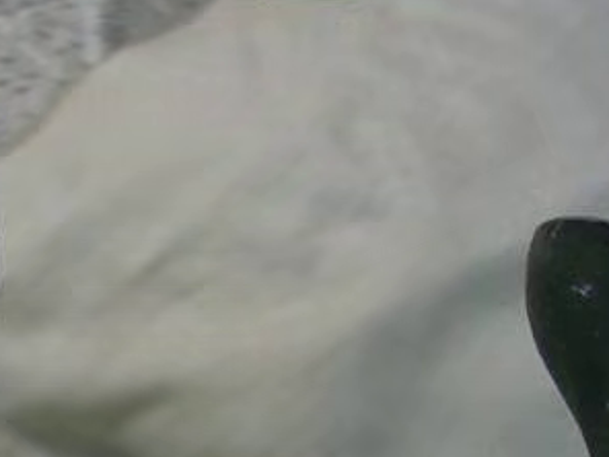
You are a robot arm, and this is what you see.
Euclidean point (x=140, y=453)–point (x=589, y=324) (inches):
6.1
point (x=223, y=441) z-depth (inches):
8.0
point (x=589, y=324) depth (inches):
3.7
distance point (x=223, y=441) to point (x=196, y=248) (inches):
1.9
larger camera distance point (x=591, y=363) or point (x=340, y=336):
point (x=340, y=336)
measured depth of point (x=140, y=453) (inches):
8.7
